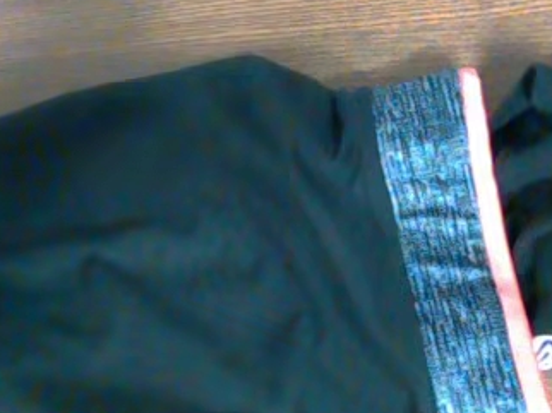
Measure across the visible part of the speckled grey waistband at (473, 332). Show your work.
True size ≈ 3.3 cm
Edges: (423, 341), (504, 327)
Apparent size = √((504 - 423)² + (341 - 327)²) = 82 px
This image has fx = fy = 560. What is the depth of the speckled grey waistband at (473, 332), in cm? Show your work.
Depth = focal length × true size / apparent size = 560 × 3.3 / 82 = 22.5 cm
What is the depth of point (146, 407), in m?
0.277
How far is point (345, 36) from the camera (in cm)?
28.2
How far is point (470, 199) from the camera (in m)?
0.224
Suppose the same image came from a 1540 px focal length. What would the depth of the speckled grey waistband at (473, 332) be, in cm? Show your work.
Depth = focal length × true size / apparent size = 1540 × 3.3 / 82 = 62.0 cm
